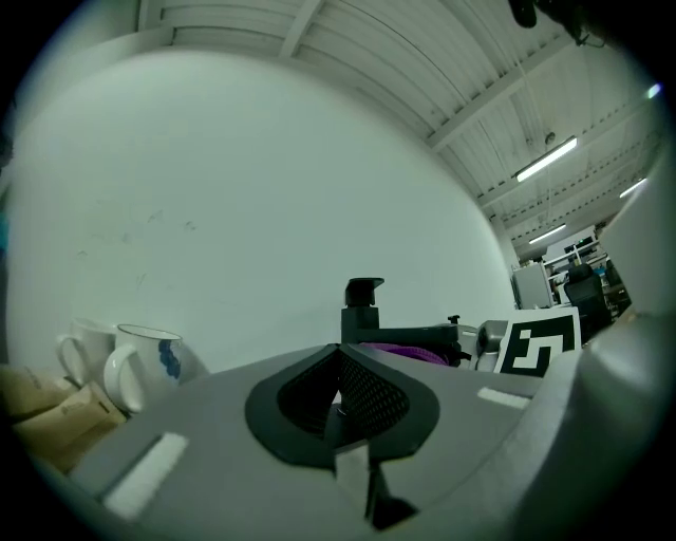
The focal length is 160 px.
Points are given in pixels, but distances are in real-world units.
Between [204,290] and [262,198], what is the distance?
186 millimetres

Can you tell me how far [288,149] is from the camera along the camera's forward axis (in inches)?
13.26

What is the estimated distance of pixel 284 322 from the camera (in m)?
0.224

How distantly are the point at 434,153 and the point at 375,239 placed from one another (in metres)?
2.035

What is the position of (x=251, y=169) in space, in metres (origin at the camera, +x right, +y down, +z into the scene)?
(-0.176, -0.201, 0.271)

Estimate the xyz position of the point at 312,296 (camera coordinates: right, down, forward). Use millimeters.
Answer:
(-43, 46, 258)

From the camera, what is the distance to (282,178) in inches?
11.86

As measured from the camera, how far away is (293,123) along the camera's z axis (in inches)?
15.19

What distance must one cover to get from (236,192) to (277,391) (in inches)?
12.16

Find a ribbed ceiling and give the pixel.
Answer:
(348, 53)

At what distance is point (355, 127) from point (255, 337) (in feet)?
2.833

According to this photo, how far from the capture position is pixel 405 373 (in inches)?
2.64

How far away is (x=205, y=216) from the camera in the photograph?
0.206 m

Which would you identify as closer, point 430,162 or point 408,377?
point 408,377

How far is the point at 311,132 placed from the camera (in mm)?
408

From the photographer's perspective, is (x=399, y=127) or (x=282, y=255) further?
(x=399, y=127)

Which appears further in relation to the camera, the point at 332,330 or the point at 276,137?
the point at 276,137

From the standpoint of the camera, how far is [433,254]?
1.691 ft
